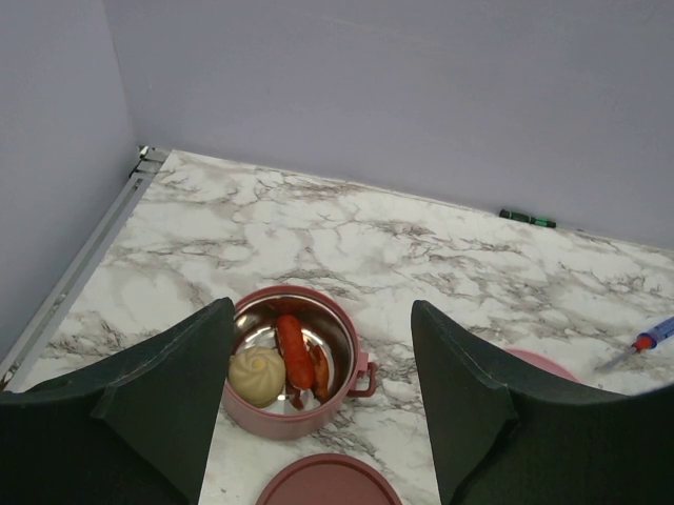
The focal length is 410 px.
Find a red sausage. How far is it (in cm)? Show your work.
Pixel: (298, 362)
Edges: (286, 314), (305, 389)
Size in the image = √((305 - 286)² + (389 - 314)²) = 77 px
Actual size ≈ 8.7 cm
Distance = focal length · actual size / size in the image = 410 · 8.7 / 77 = 46.3 cm
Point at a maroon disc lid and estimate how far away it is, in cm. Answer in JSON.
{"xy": [326, 479], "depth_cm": 39.1}
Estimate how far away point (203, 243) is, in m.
0.556
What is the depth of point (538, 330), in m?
0.557
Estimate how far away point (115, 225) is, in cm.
56.2
